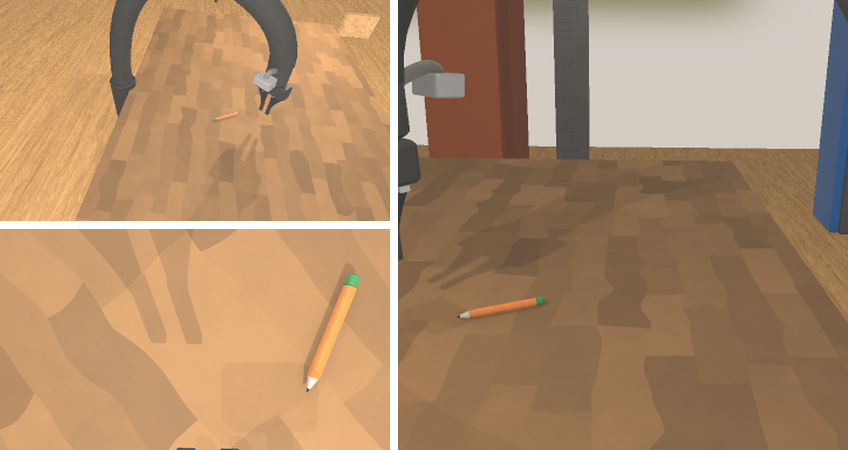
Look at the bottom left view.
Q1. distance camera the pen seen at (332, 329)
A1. about 0.194 m

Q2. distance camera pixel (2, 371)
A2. about 0.205 m

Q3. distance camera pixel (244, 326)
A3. about 0.203 m

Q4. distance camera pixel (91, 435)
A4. about 0.207 m

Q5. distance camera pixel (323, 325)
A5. about 0.202 m

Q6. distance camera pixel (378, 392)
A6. about 0.205 m

